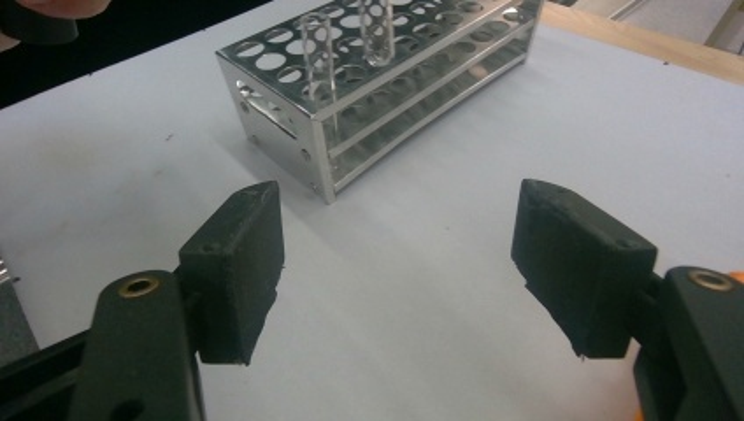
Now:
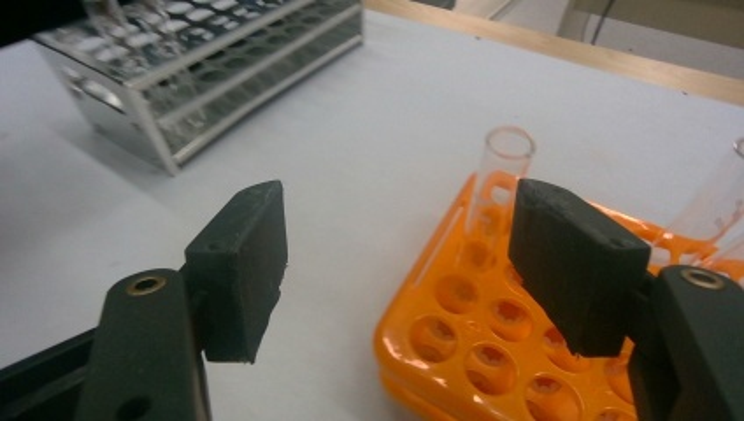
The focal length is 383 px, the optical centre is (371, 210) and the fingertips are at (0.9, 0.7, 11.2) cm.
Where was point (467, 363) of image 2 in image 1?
out of view
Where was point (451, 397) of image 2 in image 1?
out of view
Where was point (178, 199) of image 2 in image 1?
[334, 232]
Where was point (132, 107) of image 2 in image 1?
[309, 137]
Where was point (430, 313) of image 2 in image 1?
out of view
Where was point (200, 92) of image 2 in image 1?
[371, 120]
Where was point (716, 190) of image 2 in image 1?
out of view
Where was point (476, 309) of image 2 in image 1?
out of view
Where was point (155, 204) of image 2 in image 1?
[310, 233]
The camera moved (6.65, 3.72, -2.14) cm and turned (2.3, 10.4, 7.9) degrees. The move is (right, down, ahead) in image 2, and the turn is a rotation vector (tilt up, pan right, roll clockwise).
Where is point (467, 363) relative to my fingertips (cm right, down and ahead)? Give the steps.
Same point in image 1: out of view, so can't triangulate
Estimated depth: about 14.0 cm
Right of the camera = (x - centre x) * depth / focal length = (467 - 371) * 14.0 / 383 = 3.5 cm
Down from the camera = (y - centre y) * depth / focal length = (363 - 210) * 14.0 / 383 = 5.6 cm
From the fingertips = (right, down, depth) - fingertips = (3.5, 5.6, 14.0) - (0.9, 0.7, 11.2) = (2.6, 4.9, 2.8) cm
Is that point where the fingertips would close? no
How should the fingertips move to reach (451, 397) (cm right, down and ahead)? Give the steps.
Same point in image 1: out of view, so can't triangulate
Estimated depth: about 13.2 cm
Right of the camera = (x - centre x) * depth / focal length = (451 - 371) * 13.2 / 383 = 2.8 cm
Down from the camera = (y - centre y) * depth / focal length = (397 - 210) * 13.2 / 383 = 6.4 cm
From the fingertips = (right, down, depth) - fingertips = (2.8, 6.4, 13.2) - (0.9, 0.7, 11.2) = (1.9, 5.7, 2.0) cm
Is that point where the fingertips would close? no
